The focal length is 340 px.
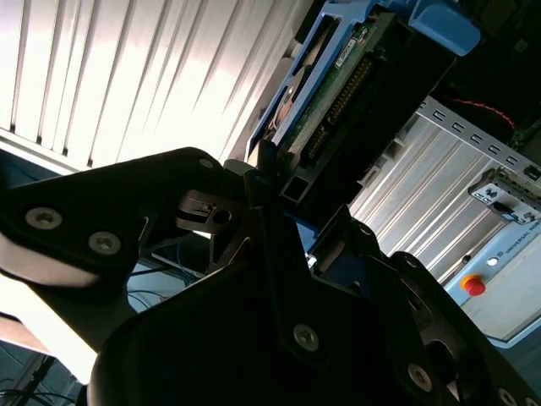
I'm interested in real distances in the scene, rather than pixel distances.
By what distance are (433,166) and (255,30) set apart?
12.62 inches

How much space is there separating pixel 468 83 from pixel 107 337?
1.595ft

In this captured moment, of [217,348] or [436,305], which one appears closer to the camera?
[217,348]

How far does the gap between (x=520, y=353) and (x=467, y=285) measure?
204.4cm

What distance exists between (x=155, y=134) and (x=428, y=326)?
47.3 cm

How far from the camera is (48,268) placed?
67 millimetres

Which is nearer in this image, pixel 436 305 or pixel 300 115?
pixel 436 305

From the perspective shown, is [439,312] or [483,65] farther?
[483,65]

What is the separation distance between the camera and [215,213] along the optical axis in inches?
4.43

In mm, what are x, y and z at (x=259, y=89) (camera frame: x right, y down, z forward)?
(-14, -153, 457)

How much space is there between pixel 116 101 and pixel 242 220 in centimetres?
44.2

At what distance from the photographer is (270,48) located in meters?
0.430

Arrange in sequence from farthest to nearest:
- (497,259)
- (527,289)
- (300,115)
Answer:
(527,289) → (497,259) → (300,115)

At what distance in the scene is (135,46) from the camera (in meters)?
0.437

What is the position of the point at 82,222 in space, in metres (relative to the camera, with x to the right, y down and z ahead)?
(-0.042, 0.005, 0.074)

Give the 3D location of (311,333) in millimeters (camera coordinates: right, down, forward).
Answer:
(9, 28, 70)

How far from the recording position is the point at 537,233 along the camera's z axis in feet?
1.665

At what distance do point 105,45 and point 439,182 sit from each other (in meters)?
0.518

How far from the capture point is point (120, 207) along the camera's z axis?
8.2cm

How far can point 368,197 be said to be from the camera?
53.4 cm

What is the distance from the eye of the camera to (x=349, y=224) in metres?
0.126

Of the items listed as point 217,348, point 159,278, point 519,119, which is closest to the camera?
point 217,348

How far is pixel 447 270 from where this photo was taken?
1.981 feet
